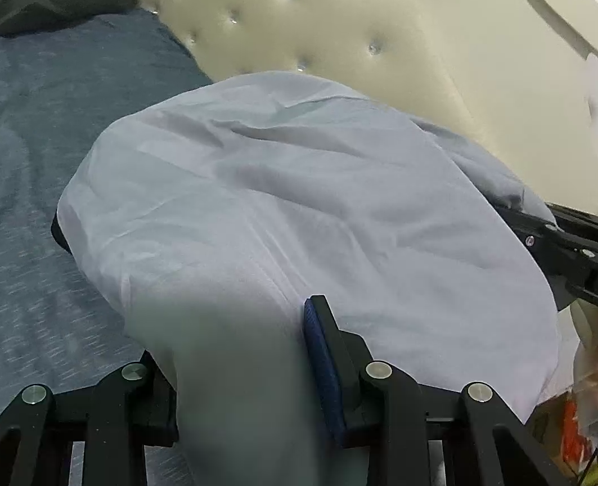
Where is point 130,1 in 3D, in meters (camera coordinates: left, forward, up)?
(0.442, 0.691, 0.653)

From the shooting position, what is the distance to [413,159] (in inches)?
6.16

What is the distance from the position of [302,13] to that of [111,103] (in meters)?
0.39

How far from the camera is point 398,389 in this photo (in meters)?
0.08

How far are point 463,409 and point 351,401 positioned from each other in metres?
0.03

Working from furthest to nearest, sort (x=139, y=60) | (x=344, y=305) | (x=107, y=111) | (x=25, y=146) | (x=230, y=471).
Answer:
(x=139, y=60) → (x=107, y=111) → (x=25, y=146) → (x=344, y=305) → (x=230, y=471)

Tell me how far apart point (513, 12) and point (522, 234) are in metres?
0.42

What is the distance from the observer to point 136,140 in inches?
6.93

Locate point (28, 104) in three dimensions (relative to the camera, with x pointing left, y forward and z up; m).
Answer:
(0.470, 0.435, 0.235)

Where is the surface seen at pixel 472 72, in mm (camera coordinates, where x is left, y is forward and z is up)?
(-267, 427, 243)

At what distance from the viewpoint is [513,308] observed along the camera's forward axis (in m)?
0.13

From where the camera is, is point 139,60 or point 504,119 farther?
point 139,60

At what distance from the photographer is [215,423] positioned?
0.269 feet

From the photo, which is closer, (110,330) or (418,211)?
(418,211)

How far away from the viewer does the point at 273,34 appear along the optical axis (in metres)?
0.57

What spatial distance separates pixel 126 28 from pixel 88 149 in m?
0.45

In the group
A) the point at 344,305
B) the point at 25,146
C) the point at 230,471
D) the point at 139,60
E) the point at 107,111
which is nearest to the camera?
the point at 230,471

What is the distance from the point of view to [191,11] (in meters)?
0.66

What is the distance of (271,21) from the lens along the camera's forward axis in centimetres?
56.2

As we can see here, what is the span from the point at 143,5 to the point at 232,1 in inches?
15.05

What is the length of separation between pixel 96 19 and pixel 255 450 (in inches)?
37.74

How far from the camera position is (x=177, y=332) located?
88 mm

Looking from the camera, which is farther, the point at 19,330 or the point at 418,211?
the point at 19,330
